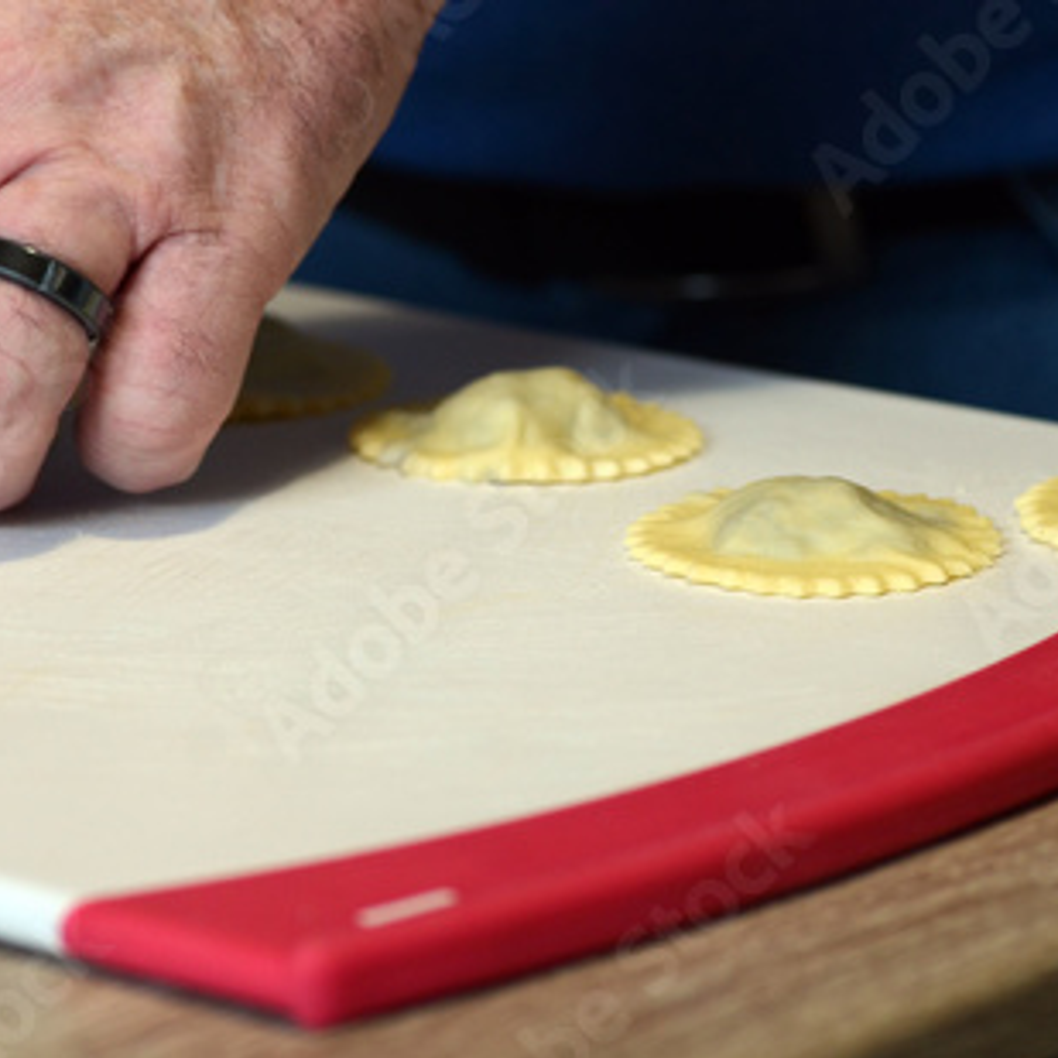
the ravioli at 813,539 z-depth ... 43.2 centimetres.
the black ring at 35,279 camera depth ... 43.9 centimetres.
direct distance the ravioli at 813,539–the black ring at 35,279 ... 11.2 centimetres.
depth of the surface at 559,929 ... 34.0 centimetres.
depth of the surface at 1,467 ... 44.8 centimetres.
